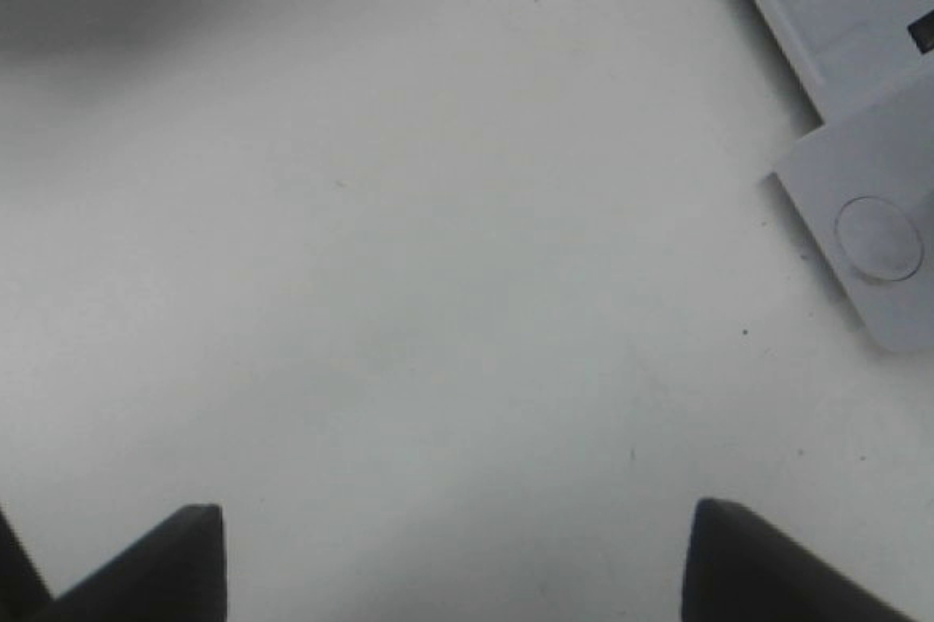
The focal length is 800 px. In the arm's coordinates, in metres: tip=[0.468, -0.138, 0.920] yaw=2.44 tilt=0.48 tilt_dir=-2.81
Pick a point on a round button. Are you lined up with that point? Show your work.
Round button: at (882, 243)
Going straight down, the gripper lands at: (317, 460)
Offset right in the image: about 0.203 m
Offset up in the image: about 0.082 m
Image right, in the arm's axes = (cos(yaw), sin(yaw)) = (cos(2.44), sin(2.44)) = (-0.764, 0.645)
Image up, in the arm's axes = (-sin(yaw), cos(yaw)) = (-0.645, -0.764)
Move = offset right * image right + offset up * image up = 0.203 * (-0.764, 0.645) + 0.082 * (-0.645, -0.764) = (-0.208, 0.068) m
Target = tip + move = (0.468, -0.138) + (-0.208, 0.068) = (0.260, -0.070) m
Distance to move = sqrt((-0.208)^2 + 0.068^2) = 0.219 m
Lined up (within 0.02 m)? 0.219 >= 0.02, so no
